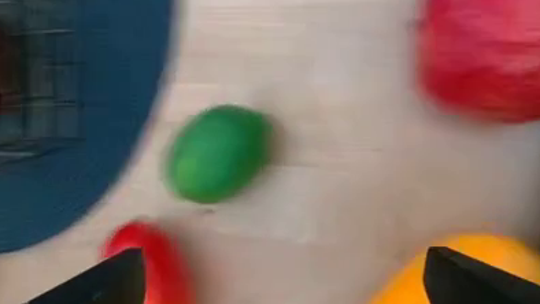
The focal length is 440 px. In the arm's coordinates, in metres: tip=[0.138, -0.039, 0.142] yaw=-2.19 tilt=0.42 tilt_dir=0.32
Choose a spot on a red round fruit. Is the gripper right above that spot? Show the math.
Red round fruit: at (531, 0)
Where the gripper would land: (352, 191)
Offset right in the image ~ 0.067 m
Offset up in the image ~ 0.078 m
Image right, in the arm's axes = (cos(yaw), sin(yaw)) = (cos(-2.19), sin(-2.19)) = (-0.580, -0.814)
Image up, in the arm's axes = (-sin(yaw), cos(yaw)) = (0.814, -0.580)
Move = offset right * image right + offset up * image up = 0.067 * (-0.580, -0.814) + 0.078 * (0.814, -0.580) = (0.025, -0.100) m
Target = tip + move = (0.138, -0.039) + (0.025, -0.100) = (0.163, -0.139) m
Length of the move = sqrt(0.025**2 + (-0.100)**2) = 0.103 m
Lined up (within 0.02 m)? 0.103 >= 0.02, so no
